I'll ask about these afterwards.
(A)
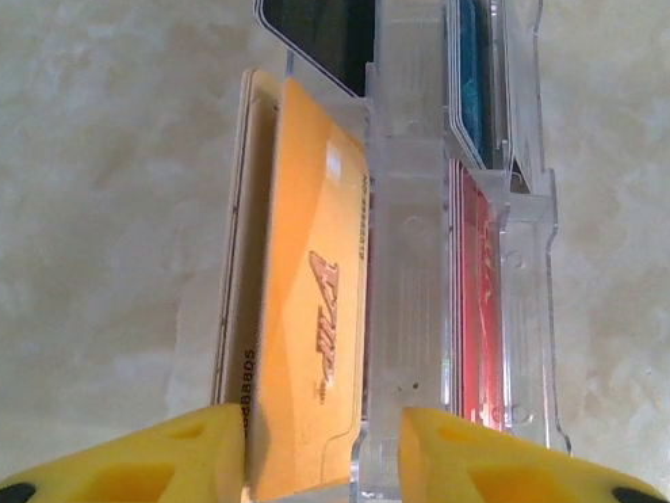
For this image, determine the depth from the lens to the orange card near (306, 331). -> Roughly 0.119 m.
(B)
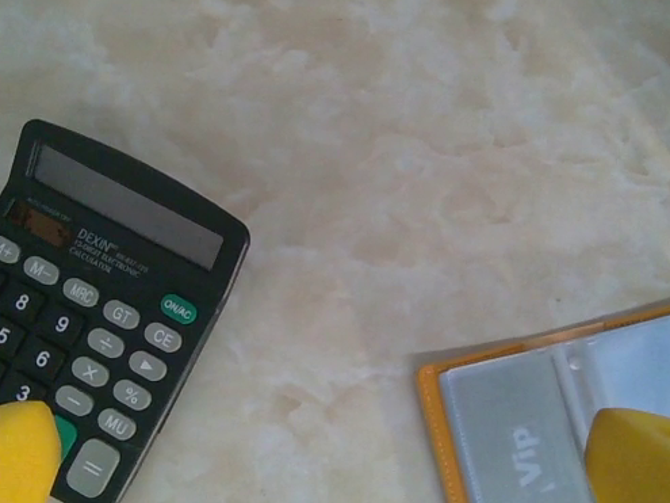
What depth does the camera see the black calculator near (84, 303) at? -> 0.234 m, roughly.
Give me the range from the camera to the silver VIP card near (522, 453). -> Somewhere near 0.248 m.
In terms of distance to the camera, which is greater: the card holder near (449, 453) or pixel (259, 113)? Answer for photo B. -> Pixel (259, 113) is more distant.
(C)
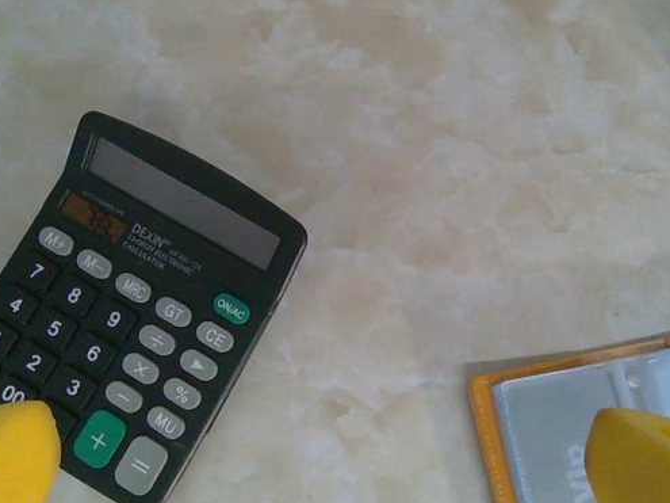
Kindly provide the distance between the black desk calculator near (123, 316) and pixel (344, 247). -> Best guess: 0.109 m.
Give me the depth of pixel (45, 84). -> I'd say 0.283 m.
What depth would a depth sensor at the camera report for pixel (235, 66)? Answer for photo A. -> About 0.249 m from the camera.
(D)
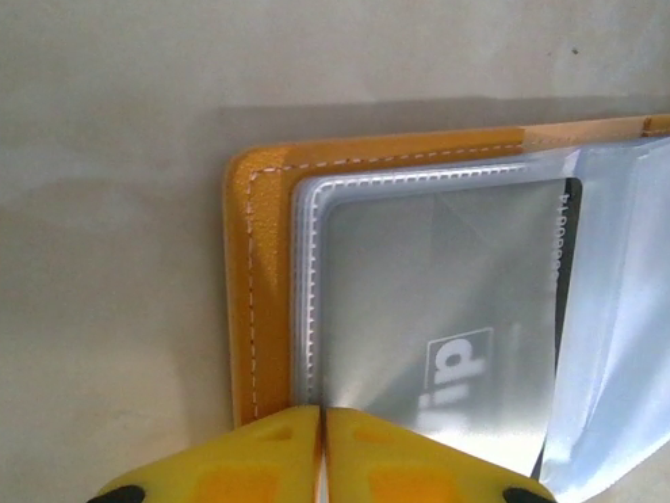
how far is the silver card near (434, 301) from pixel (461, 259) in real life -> ~0.009 m
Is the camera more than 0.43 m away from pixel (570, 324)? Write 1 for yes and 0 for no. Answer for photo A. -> 0
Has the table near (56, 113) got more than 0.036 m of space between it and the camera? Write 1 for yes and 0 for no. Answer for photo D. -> 1
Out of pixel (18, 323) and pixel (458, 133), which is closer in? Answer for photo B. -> I'd say pixel (18, 323).
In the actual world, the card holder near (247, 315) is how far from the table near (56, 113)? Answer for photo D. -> Around 0.039 m, point to point.
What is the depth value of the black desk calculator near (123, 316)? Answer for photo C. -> The camera is 0.232 m from the black desk calculator near (123, 316).
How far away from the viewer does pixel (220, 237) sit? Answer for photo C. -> Somewhere near 0.234 m.
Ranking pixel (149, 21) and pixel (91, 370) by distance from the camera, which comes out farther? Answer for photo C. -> Pixel (149, 21) is the more distant one.
